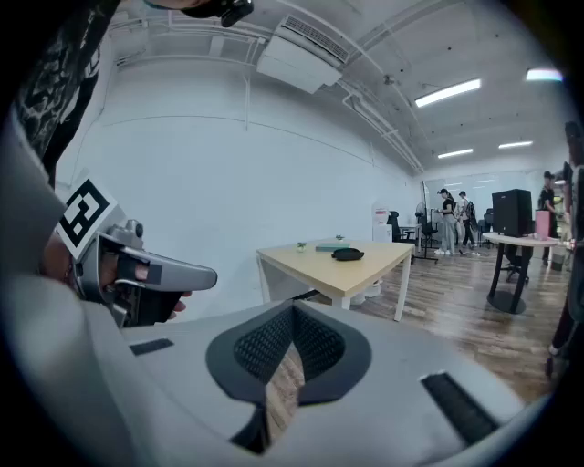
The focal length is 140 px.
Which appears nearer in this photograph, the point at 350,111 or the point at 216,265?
the point at 216,265

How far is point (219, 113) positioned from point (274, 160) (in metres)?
0.834

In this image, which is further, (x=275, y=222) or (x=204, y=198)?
(x=275, y=222)

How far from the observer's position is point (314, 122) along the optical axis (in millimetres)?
1802

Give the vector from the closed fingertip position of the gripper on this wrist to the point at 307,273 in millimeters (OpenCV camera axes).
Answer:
(73, 143, 499)

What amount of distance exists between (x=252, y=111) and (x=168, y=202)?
1.383 m

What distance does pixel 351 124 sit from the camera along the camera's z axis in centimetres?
232.0

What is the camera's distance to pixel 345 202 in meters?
2.070

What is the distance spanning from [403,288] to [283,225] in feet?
4.421

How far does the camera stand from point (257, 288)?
53.01 inches

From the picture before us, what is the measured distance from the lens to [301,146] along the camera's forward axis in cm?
167.0

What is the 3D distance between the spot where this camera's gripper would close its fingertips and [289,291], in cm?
157.0

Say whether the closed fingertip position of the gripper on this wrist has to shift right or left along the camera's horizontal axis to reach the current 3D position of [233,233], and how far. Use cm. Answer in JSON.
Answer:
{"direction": "left", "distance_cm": 55.5}

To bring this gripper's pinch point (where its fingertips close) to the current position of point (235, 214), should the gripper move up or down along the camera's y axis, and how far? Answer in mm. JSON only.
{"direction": "up", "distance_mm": 201}

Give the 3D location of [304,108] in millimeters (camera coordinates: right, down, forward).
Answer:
(182, -1895, 1708)

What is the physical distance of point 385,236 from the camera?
2.331m

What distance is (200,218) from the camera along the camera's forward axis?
109.1 cm

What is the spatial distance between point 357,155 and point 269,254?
2.518 metres

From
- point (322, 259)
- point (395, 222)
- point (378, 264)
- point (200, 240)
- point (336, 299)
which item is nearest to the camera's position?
point (336, 299)

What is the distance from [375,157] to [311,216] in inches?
99.63

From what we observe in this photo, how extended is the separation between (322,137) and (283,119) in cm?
68.3

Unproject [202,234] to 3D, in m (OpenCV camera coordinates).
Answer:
(-0.808, 0.042, 1.098)

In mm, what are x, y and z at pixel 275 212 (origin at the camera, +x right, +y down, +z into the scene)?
(-188, -196, 1459)

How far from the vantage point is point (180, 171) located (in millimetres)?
986

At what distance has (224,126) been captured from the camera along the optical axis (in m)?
1.171

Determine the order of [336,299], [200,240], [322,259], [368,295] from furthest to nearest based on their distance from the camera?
1. [368,295]
2. [200,240]
3. [322,259]
4. [336,299]
